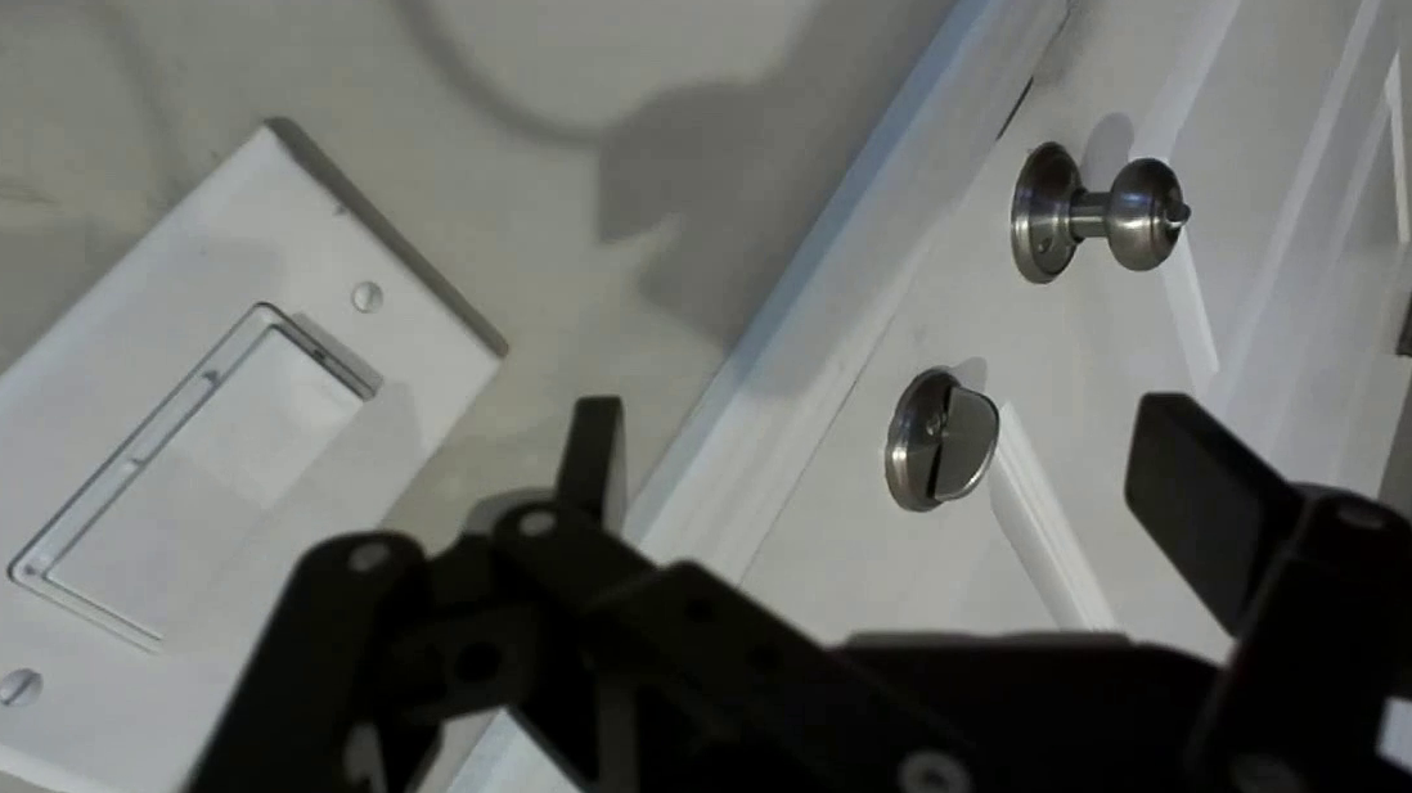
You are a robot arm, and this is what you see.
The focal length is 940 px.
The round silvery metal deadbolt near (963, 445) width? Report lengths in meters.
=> around 0.047 m
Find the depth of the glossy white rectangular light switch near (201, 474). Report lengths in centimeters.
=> around 18.9 cm
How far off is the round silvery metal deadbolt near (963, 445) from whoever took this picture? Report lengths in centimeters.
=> around 40.2 cm
